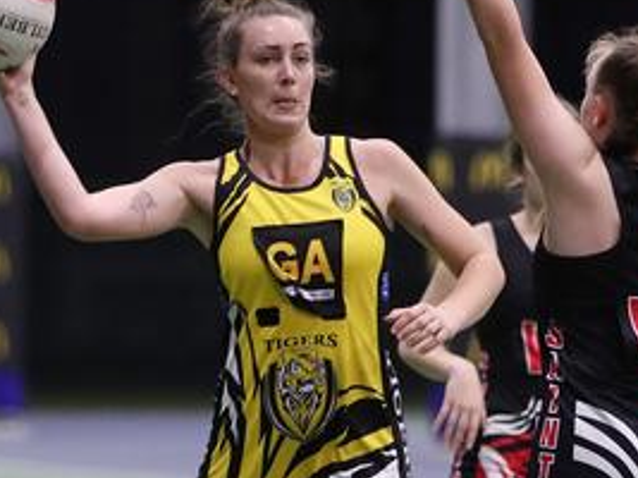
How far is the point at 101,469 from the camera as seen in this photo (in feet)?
143

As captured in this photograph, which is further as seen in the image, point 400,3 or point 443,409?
point 400,3

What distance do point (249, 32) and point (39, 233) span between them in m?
54.9

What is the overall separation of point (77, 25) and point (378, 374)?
181 feet

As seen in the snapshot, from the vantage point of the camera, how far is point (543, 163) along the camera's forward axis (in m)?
12.5

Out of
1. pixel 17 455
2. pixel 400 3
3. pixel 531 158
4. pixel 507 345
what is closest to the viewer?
pixel 531 158

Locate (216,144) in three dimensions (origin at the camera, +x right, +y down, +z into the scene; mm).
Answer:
(-1038, -953, 60947)

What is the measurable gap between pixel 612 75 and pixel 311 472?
5.41ft

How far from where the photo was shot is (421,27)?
6954 centimetres

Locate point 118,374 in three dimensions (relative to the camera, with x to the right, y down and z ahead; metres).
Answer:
(-2.33, 1.56, 69.97)

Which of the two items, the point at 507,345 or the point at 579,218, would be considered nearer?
the point at 579,218

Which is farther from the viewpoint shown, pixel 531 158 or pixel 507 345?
pixel 507 345

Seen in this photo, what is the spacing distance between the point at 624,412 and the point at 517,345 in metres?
4.84

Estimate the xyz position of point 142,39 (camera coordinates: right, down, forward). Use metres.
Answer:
(-2.03, -2.30, 69.45)

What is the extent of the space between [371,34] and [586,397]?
56875mm

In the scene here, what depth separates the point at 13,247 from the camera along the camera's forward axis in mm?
52218

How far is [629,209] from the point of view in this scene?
12697 millimetres

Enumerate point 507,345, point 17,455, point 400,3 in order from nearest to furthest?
point 507,345
point 17,455
point 400,3

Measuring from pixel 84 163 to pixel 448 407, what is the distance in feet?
179

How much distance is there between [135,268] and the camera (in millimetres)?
68902

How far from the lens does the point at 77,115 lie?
6946 centimetres

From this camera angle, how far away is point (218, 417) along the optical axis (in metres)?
14.2

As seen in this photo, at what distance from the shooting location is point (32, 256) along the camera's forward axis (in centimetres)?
6898
